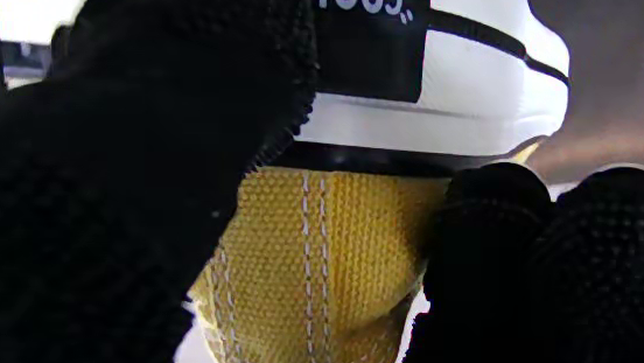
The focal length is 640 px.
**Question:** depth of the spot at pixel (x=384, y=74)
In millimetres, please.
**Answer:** 105 millimeters.

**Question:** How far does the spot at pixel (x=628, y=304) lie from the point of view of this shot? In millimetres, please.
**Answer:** 83 millimeters.

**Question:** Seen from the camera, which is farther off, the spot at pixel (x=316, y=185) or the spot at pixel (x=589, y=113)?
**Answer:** The spot at pixel (x=589, y=113).

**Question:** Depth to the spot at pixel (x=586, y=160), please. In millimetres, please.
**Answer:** 516 millimeters.

